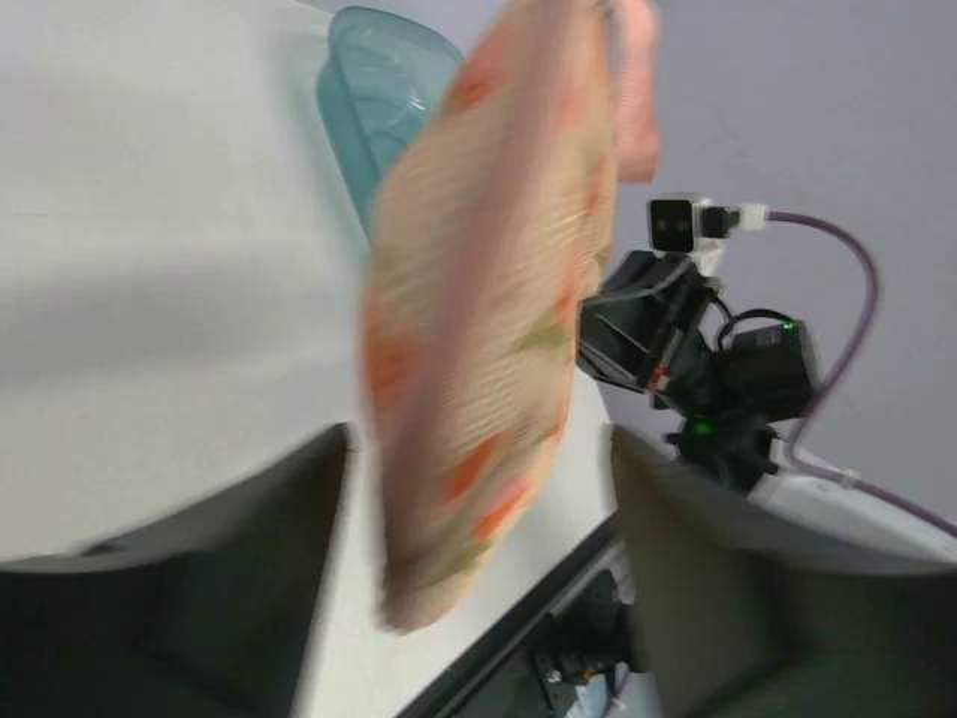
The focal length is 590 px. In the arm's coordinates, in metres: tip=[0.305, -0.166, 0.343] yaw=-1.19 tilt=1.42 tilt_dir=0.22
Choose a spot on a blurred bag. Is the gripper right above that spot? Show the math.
Blurred bag: pixel (479, 329)
Where the gripper would land: (71, 561)
Offset right in the image: about -0.036 m (measured in the arm's xy plane; from this camera angle, the point appears right of the landing spot)
Offset up in the image: about 0.001 m
Image right, in the arm's axes = (cos(yaw), sin(yaw)) = (cos(-1.19), sin(-1.19)) = (0.372, -0.928)
Image up, in the arm's axes = (-sin(yaw), cos(yaw)) = (0.928, 0.372)
Move = offset right * image right + offset up * image up = -0.036 * (0.372, -0.928) + 0.001 * (0.928, 0.372) = (-0.012, 0.034) m
Goal = tip + move = (0.305, -0.166) + (-0.012, 0.034) = (0.293, -0.132) m
Length of the move = sqrt((-0.012)^2 + 0.034^2) = 0.036 m
Lined up (within 0.02 m)? 0.036 >= 0.02, so no
